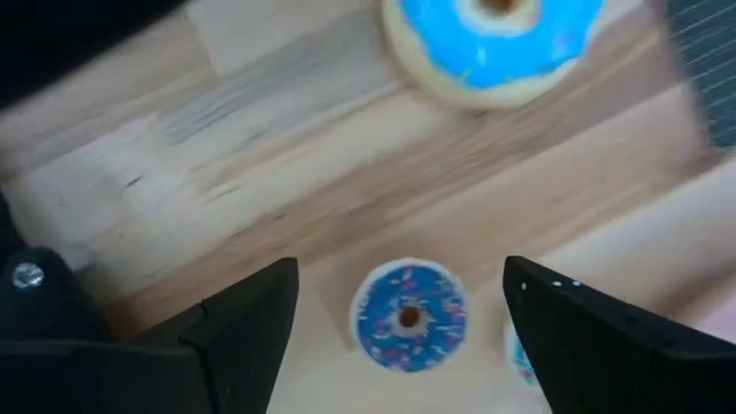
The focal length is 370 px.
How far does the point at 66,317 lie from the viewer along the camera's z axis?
0.137 metres

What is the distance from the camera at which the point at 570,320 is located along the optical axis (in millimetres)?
76

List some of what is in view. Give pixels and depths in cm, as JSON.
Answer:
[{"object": "wooden table", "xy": [230, 183], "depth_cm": 16.0}]

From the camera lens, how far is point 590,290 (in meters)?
0.082

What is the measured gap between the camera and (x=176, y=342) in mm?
60

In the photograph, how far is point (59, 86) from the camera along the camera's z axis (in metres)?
0.149

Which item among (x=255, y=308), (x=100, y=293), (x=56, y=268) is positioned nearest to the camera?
(x=255, y=308)

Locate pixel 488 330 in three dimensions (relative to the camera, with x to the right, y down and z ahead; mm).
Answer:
(56, 57, 178)

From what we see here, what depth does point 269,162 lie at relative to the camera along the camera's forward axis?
16.0cm

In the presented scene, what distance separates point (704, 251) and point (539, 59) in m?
0.138

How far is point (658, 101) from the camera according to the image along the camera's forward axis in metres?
0.172

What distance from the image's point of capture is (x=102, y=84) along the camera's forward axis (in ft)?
0.491

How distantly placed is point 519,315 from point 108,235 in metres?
0.163

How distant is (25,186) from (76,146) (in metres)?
0.027

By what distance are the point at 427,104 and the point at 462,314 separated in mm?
91

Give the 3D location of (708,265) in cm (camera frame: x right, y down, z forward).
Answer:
(17.0, 2.7, 18.5)

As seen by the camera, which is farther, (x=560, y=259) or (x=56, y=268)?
(x=560, y=259)

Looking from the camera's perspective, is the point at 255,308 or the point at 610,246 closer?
the point at 255,308
